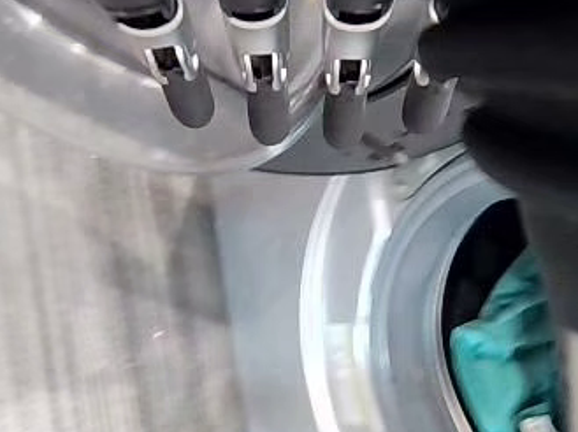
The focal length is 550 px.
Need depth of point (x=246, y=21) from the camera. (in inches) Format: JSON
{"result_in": 5.3}
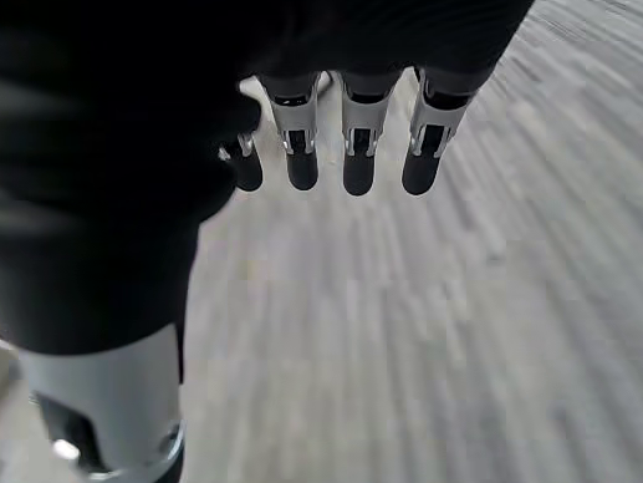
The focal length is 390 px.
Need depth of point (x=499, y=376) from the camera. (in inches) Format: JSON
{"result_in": 25.8}
